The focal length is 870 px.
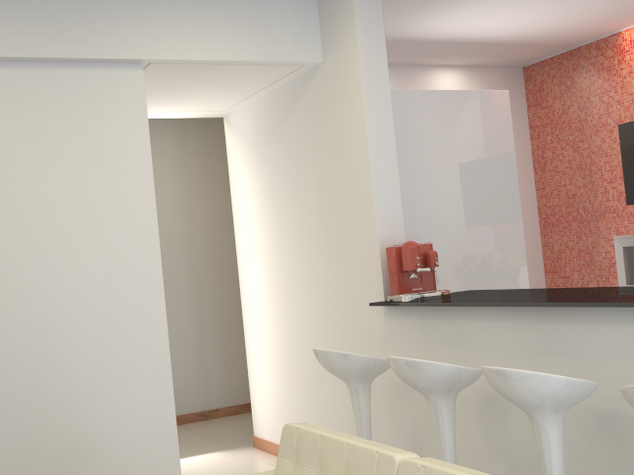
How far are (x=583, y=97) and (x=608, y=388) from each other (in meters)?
4.80

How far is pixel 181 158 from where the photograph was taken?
8834 millimetres

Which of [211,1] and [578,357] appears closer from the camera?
[578,357]

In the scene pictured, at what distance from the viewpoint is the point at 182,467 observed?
671cm

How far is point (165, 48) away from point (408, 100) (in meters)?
1.55

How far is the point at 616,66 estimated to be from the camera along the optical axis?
24.4ft

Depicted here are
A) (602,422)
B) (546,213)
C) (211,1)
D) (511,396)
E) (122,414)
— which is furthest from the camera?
(546,213)

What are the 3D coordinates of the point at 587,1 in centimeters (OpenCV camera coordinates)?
(199, -174, 638)

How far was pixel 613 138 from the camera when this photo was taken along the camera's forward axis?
7545 mm

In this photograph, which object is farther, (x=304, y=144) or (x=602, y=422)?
(x=304, y=144)

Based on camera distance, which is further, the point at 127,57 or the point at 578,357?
the point at 127,57

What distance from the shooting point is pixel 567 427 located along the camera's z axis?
12.5 ft

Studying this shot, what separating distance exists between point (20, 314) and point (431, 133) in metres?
2.74

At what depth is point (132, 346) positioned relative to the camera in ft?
16.5

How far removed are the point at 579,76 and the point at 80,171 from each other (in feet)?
15.9

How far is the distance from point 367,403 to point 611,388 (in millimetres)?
1531

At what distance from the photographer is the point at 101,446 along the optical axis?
193 inches

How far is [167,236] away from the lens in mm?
8715

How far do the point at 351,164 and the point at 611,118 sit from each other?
3.25m

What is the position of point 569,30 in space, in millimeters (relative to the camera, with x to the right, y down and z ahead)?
(2113, -1728, 7236)

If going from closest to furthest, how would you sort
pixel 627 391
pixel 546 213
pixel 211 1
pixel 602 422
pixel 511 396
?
pixel 627 391 → pixel 511 396 → pixel 602 422 → pixel 211 1 → pixel 546 213

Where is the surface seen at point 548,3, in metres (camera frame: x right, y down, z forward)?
(1.69, -1.71, 6.33)

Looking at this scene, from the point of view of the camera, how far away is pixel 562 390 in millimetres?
3220
